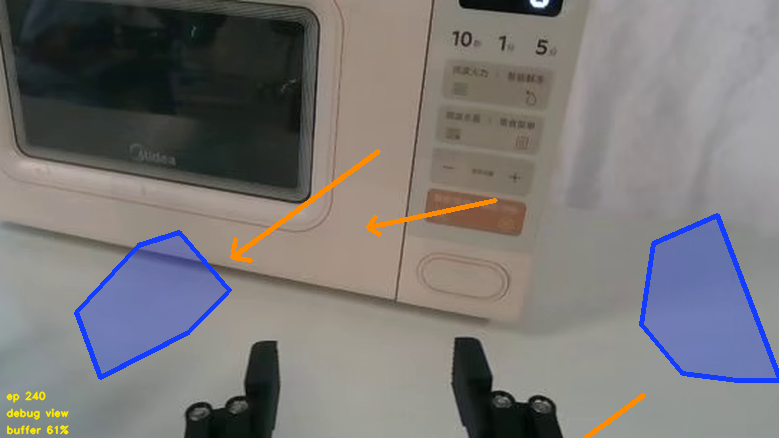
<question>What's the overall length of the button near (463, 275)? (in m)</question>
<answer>0.06 m</answer>
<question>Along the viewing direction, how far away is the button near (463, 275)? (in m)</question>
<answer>0.36 m</answer>
